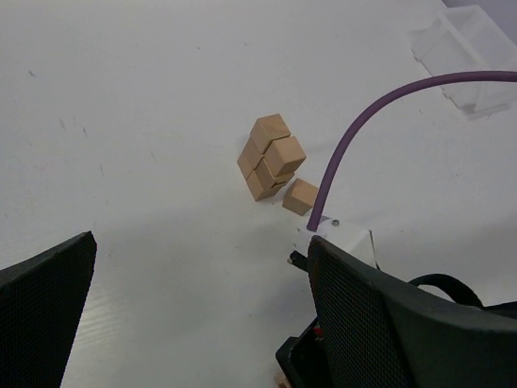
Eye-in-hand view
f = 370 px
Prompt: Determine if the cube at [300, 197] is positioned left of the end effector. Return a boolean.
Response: false

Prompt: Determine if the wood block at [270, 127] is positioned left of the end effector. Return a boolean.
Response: false

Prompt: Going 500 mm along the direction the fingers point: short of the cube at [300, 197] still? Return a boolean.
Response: false

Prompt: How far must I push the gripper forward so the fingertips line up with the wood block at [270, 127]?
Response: The wood block at [270, 127] is 9.3 in ahead.

